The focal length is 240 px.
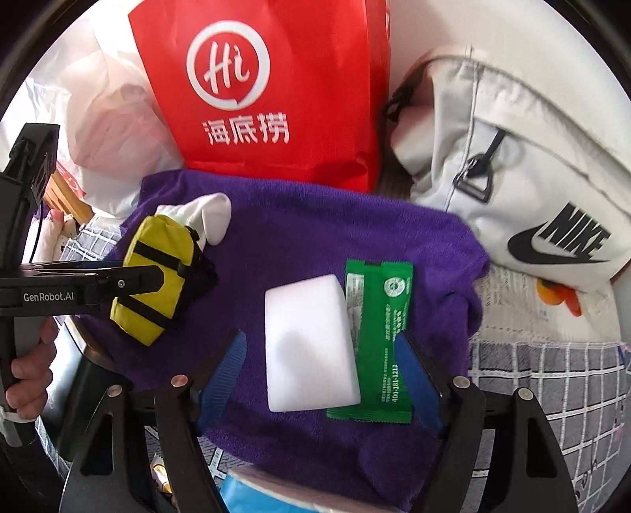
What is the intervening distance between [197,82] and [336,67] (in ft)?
0.416

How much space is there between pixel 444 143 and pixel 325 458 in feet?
0.795

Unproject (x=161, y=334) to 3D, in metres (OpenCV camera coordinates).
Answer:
(-0.136, 0.056, 0.170)

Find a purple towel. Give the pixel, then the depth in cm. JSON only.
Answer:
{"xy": [315, 220], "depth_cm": 22.0}

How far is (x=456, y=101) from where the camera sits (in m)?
0.128

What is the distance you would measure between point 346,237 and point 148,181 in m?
0.255

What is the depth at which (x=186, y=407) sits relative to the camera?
6.0cm

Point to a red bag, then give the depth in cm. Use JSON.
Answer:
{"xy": [268, 91], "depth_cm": 14.9}

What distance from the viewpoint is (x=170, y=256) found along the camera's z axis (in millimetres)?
176

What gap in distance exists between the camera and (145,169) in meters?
0.231

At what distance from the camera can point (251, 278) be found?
0.199 metres

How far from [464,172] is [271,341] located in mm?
188

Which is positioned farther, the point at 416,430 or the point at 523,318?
the point at 523,318

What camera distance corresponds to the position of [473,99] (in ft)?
0.391

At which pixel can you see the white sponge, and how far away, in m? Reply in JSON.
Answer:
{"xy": [309, 342], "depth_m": 0.132}

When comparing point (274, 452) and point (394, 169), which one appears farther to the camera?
point (394, 169)

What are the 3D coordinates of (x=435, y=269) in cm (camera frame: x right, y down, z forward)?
(8.8, 0.0, 17.1)

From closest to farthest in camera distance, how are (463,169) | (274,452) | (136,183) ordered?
(274,452)
(463,169)
(136,183)

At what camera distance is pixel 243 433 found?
11.4 centimetres

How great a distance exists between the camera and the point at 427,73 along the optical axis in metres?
0.133

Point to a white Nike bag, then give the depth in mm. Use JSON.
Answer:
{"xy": [513, 189], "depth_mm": 135}
